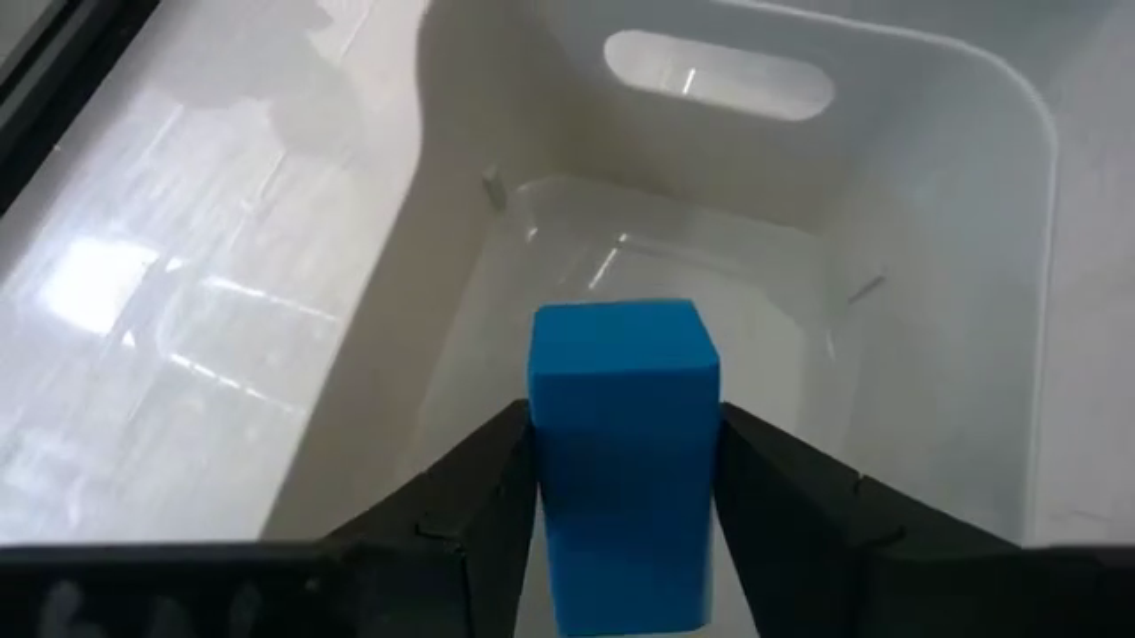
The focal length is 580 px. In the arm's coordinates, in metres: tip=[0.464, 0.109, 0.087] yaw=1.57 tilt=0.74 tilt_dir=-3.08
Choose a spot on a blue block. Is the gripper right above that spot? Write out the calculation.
Blue block: at (621, 451)
Where the gripper would land: (625, 424)
Offset right in the picture: about -0.001 m
Offset up in the picture: about -0.007 m
Picture right, in the arm's axes = (cos(yaw), sin(yaw)) = (cos(1.57), sin(1.57)) = (0.001, 1.000)
Picture up, in the arm's axes = (-sin(yaw), cos(yaw)) = (-1.000, 0.001)
Move = offset right * picture right + offset up * picture up = -0.001 * (0.001, 1.000) + (-0.007) * (-1.000, 0.001) = (0.007, -0.001) m
Goal = tip + move = (0.464, 0.109) + (0.007, -0.001) = (0.471, 0.108) m
Length of the move = sqrt(0.007^2 + (-0.001)^2) = 0.007 m
Lined up (within 0.02 m)? 0.007 < 0.02, so yes
